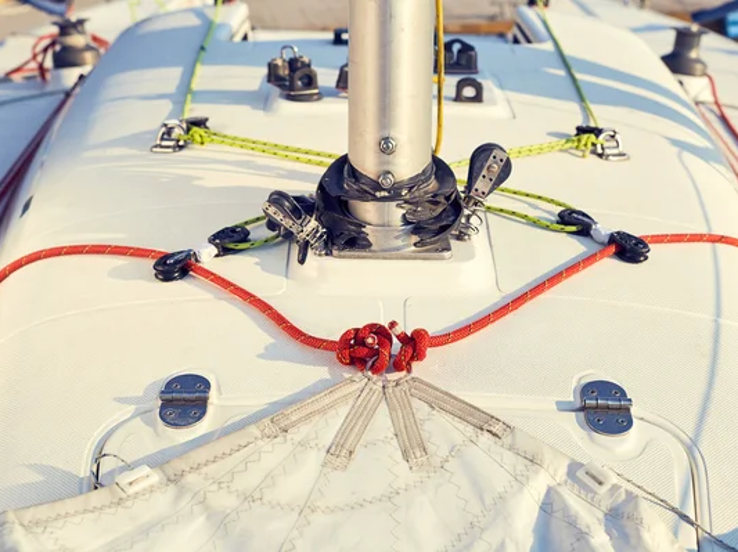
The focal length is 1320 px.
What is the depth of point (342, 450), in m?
1.175
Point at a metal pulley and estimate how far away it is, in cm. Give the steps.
Position in the image: (482, 184)
Endpoints: (461, 240), (497, 144)
Apparent size = √((497 − 461)² + (240 − 144)²) = 103 px
Actual size ≈ 10.8 cm
Depth = focal length × actual size ÷ apparent size = 1320 × 10.8 ÷ 103 = 138.4 cm
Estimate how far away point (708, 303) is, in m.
1.387
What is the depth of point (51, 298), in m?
1.380
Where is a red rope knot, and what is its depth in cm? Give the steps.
Position in the image: (366, 347)
Endpoints: (335, 352), (391, 345)
Apparent size = √((391 − 335)² + (352 − 345)²) = 56 px
Actual size ≈ 5.4 cm
Depth = focal length × actual size ÷ apparent size = 1320 × 5.4 ÷ 56 = 127.3 cm
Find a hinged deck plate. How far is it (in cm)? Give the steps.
Position in the image: (607, 407)
Endpoints: (589, 382), (625, 433)
Apparent size = √((625 − 589)² + (433 − 382)²) = 62 px
Actual size ≈ 6.0 cm
Depth = focal length × actual size ÷ apparent size = 1320 × 6.0 ÷ 62 = 127.7 cm
